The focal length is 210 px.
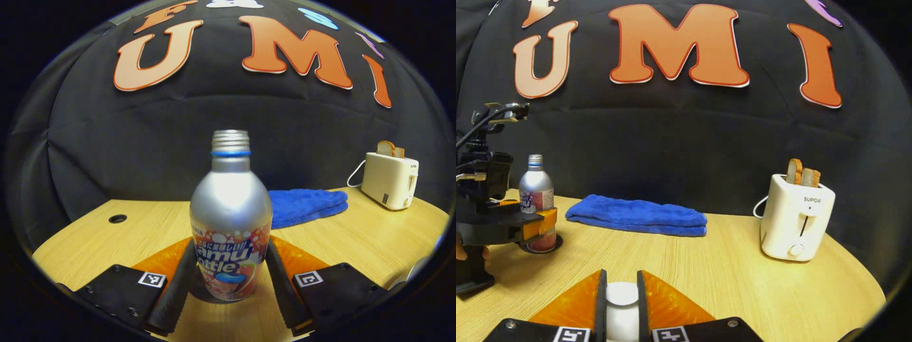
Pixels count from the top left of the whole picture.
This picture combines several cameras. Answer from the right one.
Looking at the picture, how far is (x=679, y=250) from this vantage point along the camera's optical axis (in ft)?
1.357

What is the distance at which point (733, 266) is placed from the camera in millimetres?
363

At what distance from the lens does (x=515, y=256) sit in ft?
0.877

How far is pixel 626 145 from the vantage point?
59.9cm

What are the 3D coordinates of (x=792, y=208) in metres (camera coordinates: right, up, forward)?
(0.214, -0.072, 0.358)

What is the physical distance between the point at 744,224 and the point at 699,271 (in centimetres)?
28.3

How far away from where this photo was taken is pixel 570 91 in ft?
1.818

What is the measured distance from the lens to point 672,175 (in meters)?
0.613

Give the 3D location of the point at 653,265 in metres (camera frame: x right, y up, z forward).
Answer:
(-0.046, -0.196, 0.344)

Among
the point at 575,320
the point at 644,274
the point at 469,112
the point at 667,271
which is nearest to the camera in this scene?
the point at 575,320

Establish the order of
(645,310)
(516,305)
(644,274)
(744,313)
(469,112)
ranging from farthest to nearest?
(469,112), (744,313), (516,305), (644,274), (645,310)

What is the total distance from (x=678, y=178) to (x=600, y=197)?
0.266 meters

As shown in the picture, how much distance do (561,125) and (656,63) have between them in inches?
15.20

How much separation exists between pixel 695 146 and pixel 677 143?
0.052m

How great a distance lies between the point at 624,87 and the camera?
1.788ft

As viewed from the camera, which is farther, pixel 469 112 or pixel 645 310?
pixel 469 112

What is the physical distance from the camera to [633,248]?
0.399m

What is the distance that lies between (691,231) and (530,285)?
0.373 metres

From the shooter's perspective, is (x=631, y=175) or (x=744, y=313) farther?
(x=631, y=175)

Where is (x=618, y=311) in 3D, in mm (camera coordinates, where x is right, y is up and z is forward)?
(-31, -93, 92)

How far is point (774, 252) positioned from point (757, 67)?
1.653 ft

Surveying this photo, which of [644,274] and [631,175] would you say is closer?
[644,274]

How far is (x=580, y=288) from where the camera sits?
0.101m
